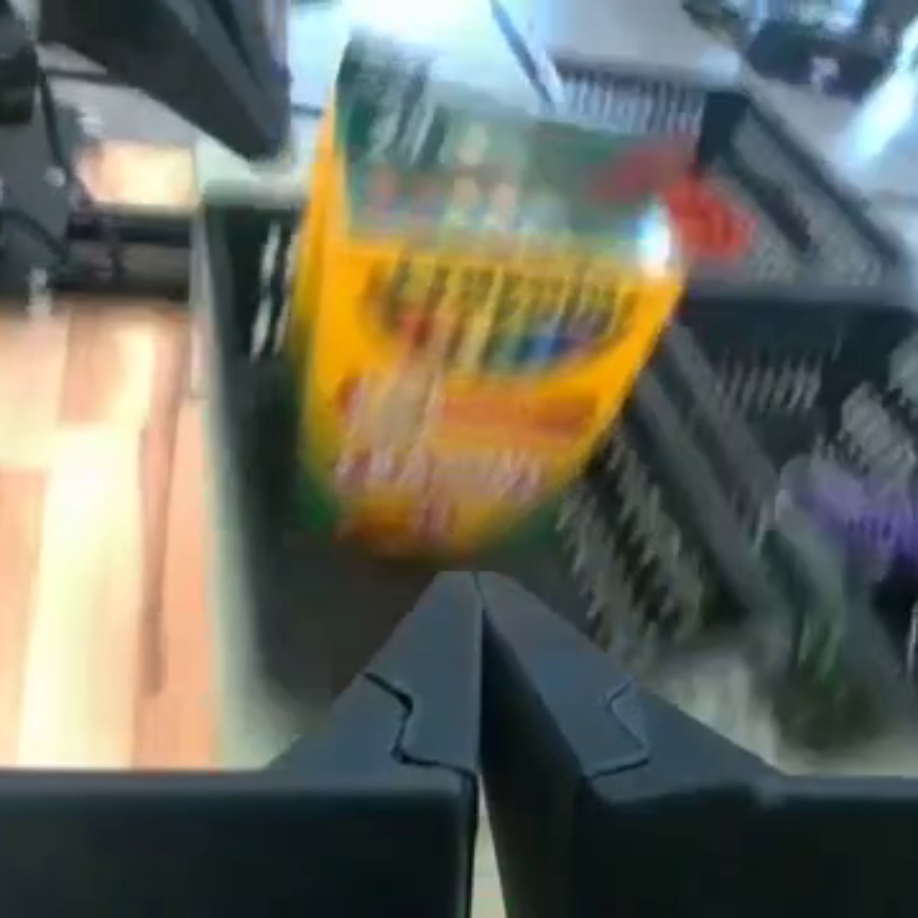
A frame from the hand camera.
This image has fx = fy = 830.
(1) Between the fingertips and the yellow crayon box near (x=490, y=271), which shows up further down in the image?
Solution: the fingertips
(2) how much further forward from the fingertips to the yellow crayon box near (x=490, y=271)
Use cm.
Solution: 6.9
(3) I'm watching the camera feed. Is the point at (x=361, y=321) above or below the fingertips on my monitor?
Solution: above
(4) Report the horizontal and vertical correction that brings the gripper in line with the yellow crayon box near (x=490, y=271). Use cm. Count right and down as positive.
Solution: [0.6, -3.4]
